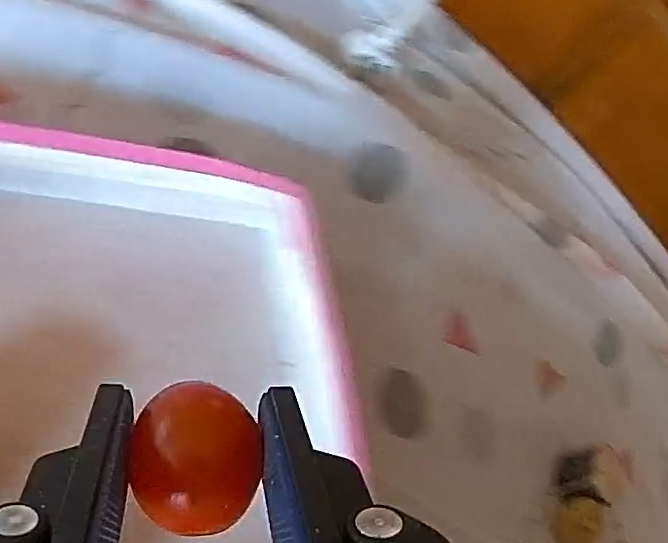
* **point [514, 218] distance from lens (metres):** 0.355
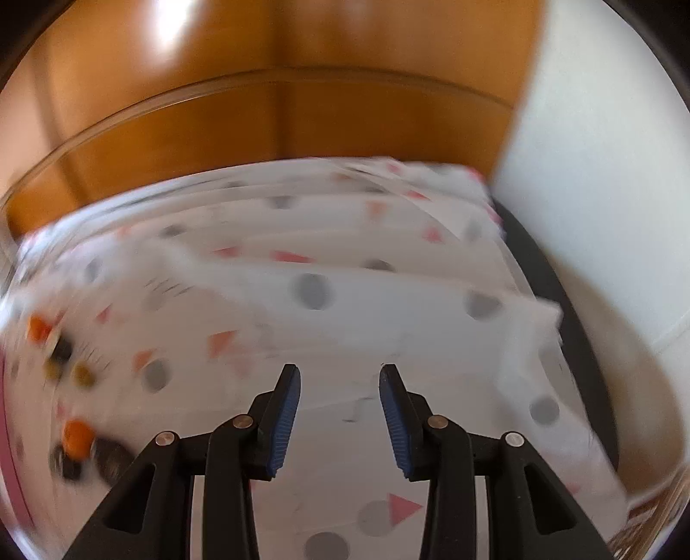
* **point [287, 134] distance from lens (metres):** 0.316
